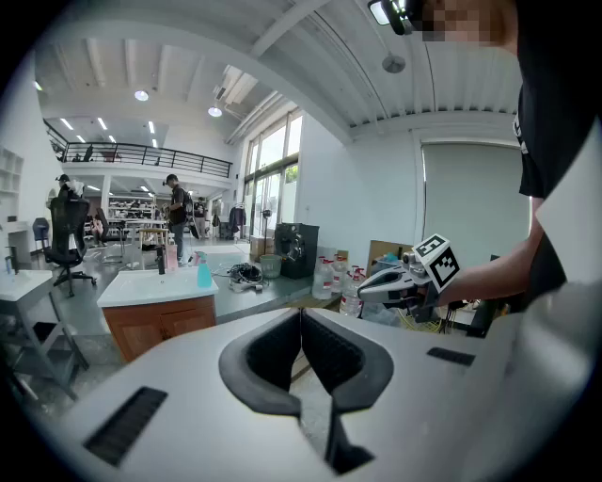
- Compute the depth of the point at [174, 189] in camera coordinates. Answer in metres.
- 1.91 metres
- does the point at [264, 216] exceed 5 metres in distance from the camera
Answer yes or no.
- no
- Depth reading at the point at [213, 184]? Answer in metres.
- 5.77 metres
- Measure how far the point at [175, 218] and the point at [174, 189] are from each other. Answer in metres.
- 0.52 metres
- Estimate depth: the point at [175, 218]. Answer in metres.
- 1.92 metres
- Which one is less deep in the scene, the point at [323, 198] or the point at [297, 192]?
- the point at [323, 198]
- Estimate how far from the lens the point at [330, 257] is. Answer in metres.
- 2.57 metres
